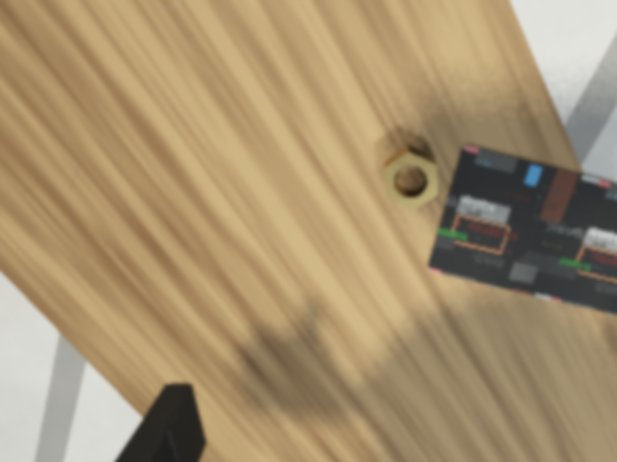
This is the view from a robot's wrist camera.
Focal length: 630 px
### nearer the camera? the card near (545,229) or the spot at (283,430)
The card near (545,229)

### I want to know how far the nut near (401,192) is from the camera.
23.9 cm

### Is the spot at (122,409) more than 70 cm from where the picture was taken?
No

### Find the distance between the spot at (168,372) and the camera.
29.7 cm

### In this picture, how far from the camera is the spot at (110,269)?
28.0 cm

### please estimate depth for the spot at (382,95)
23.4 cm

